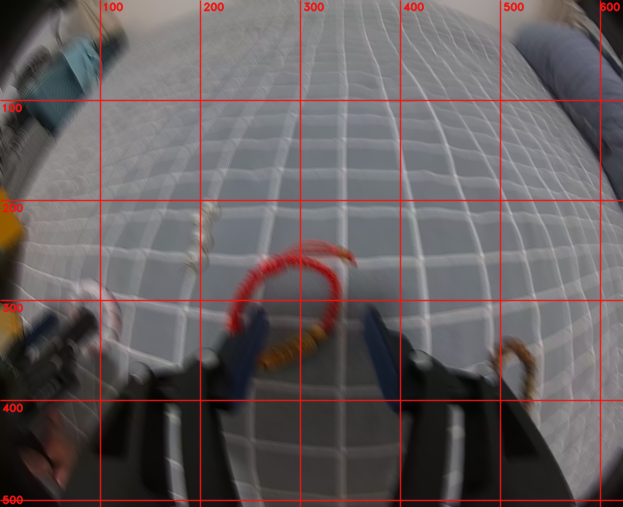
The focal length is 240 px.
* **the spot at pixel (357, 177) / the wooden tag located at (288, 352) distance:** 131 mm
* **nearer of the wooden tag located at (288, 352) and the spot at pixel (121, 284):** The wooden tag located at (288, 352)
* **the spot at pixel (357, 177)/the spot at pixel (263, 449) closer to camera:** The spot at pixel (263, 449)
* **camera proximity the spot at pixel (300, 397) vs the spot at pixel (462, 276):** The spot at pixel (300, 397)
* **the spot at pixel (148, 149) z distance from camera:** 208 mm
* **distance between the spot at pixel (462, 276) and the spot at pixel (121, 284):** 248 mm
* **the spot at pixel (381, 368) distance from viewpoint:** 81 mm
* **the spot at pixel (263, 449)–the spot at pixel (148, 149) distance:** 304 mm
